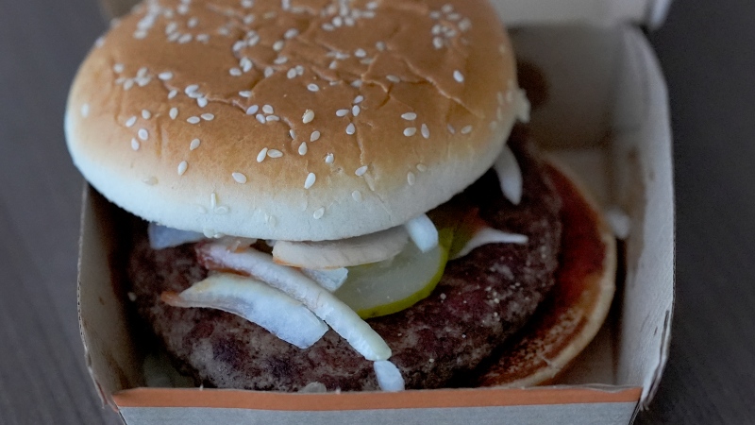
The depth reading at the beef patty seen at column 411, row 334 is 9.1 inches.
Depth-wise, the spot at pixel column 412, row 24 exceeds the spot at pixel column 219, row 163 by 1.4 inches.
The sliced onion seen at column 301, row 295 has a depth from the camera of 9.1 inches.
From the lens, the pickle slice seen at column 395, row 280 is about 9.3 inches away.
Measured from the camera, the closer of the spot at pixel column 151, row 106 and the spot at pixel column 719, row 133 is the spot at pixel column 151, row 106.
